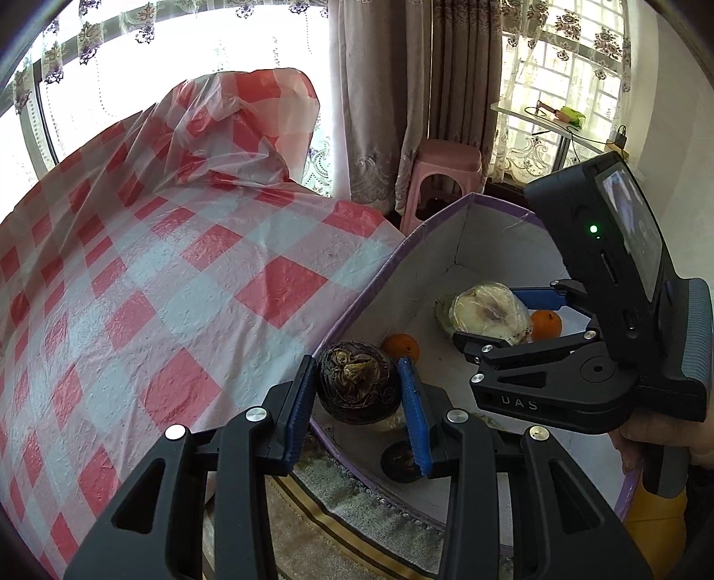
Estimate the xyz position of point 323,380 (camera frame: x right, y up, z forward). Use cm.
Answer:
(-1.5, -3.6, 11.2)

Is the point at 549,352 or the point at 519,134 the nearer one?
the point at 549,352

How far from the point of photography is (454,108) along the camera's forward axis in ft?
3.62

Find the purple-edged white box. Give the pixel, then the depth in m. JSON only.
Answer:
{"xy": [370, 290], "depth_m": 0.201}

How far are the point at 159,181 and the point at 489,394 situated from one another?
1.786 feet

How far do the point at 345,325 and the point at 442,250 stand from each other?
7.18 inches

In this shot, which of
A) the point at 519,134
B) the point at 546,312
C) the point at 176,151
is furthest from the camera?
the point at 519,134

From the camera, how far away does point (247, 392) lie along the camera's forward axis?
0.15 meters

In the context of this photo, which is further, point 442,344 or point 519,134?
point 519,134

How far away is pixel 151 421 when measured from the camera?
13.3 centimetres

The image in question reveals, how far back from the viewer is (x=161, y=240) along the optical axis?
0.27 m

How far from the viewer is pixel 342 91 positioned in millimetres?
791

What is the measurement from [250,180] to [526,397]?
0.34 m

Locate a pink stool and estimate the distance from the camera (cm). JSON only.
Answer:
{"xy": [448, 155], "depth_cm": 96.2}

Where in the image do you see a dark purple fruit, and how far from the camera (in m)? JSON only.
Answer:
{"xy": [359, 386], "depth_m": 0.106}

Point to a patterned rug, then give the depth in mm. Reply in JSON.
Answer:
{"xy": [335, 512], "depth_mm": 119}

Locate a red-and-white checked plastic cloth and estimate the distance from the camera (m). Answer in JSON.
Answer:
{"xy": [178, 277], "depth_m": 0.222}

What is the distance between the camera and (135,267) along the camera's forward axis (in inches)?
9.32

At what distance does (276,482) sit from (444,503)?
153 mm

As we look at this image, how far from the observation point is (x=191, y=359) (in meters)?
0.17

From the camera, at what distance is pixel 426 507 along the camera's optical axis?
181 millimetres

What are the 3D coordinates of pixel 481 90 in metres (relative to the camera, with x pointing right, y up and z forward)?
(0.595, 0.997, 0.958)
